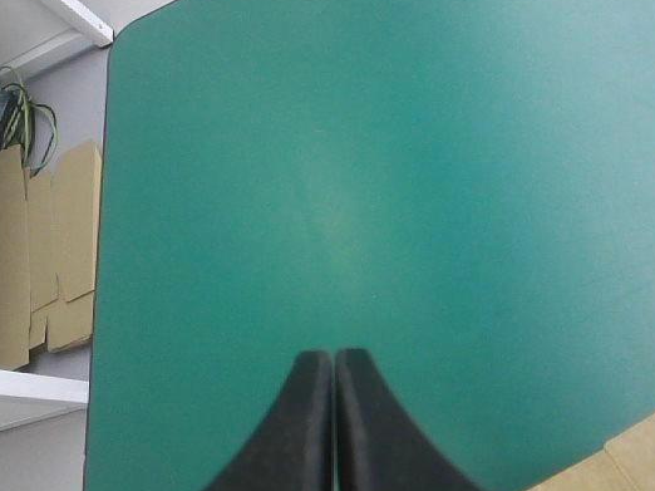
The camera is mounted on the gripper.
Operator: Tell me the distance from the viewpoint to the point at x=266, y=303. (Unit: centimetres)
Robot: approximately 41.0 centimetres
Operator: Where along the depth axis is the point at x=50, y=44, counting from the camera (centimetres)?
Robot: approximately 212.2 centimetres
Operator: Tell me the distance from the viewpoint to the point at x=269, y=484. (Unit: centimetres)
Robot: approximately 7.5 centimetres
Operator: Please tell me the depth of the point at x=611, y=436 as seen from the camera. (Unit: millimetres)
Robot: approximately 298 millimetres
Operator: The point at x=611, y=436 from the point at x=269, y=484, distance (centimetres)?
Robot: approximately 27.1 centimetres
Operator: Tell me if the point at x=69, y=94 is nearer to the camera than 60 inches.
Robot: no
